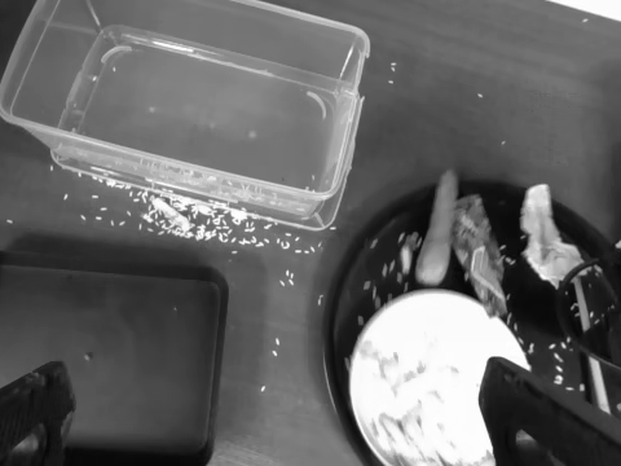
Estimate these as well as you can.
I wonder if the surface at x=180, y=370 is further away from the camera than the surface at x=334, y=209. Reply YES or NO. NO
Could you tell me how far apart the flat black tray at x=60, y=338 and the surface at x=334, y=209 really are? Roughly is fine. around 31 cm
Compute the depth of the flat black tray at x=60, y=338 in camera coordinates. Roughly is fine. around 39 cm
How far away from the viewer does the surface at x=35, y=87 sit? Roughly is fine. around 39 cm
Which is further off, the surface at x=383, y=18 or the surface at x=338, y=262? the surface at x=383, y=18
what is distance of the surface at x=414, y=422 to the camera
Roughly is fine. around 41 cm
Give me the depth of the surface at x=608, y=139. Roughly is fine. around 56 cm
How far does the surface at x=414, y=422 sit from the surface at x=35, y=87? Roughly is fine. around 50 cm
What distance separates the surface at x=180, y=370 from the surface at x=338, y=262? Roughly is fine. around 20 cm
